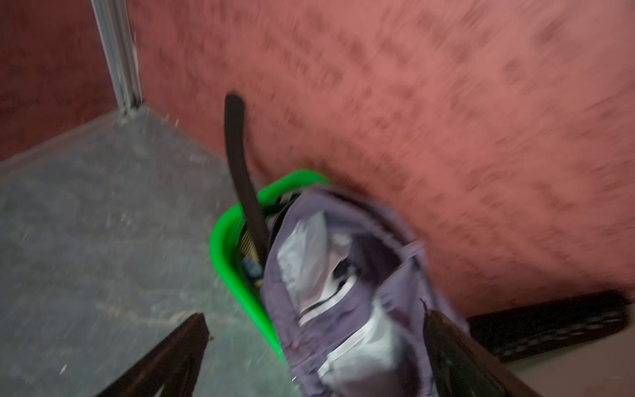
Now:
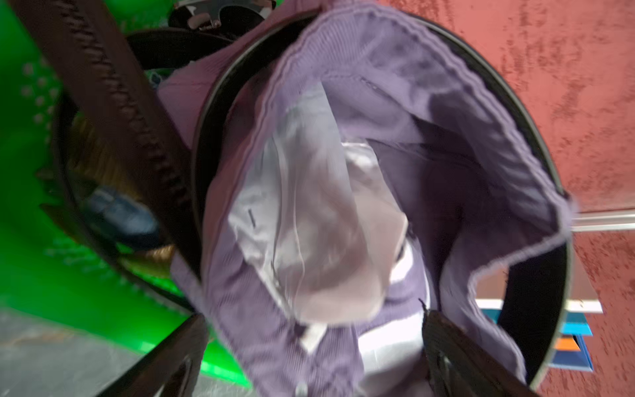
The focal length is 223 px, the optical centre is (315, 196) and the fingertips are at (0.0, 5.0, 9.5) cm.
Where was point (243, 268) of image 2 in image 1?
[280, 280]
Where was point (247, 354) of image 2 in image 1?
[274, 314]
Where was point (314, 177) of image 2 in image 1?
[311, 247]
